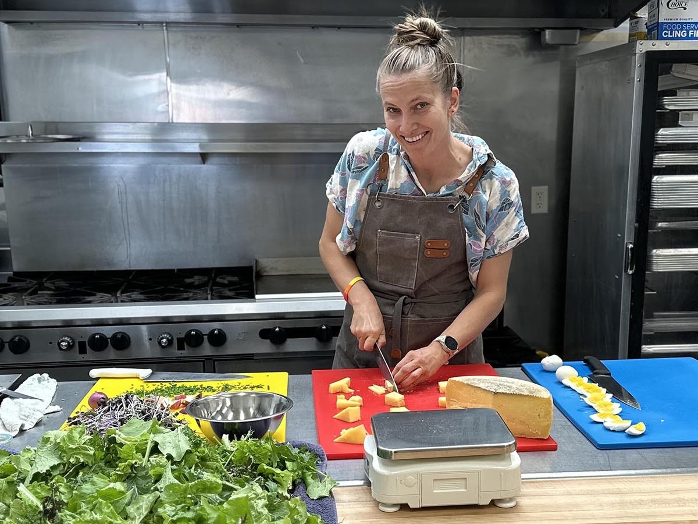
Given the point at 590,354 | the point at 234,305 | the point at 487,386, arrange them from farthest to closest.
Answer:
1. the point at 590,354
2. the point at 234,305
3. the point at 487,386

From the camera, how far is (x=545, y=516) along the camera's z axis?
57.0 inches

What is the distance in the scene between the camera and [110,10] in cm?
365

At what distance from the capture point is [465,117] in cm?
398

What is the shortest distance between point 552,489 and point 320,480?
500 millimetres

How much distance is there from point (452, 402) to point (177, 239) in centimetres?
246

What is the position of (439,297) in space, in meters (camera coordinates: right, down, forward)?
(0.30, 0.12, 2.40)

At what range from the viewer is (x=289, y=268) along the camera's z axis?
395 centimetres

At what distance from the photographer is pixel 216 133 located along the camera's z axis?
380 cm

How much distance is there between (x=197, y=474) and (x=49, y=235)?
9.58 ft

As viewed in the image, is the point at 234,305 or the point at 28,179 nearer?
the point at 234,305

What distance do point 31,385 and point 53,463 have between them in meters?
0.78

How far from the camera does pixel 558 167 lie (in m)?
4.12

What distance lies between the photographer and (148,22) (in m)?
3.72

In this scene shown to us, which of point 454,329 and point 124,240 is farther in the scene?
point 124,240

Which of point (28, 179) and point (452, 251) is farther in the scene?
point (28, 179)

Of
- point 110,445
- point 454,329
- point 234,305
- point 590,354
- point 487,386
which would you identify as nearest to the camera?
point 110,445

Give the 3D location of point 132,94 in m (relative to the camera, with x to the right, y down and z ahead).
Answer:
(-1.13, -0.87, 3.82)

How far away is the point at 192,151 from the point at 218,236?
0.66m

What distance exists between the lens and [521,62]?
13.1 ft

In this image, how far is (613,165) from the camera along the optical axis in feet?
11.4

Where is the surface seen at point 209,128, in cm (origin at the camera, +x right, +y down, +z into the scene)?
(-72, -69, 380)

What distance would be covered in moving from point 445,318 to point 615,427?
72 cm
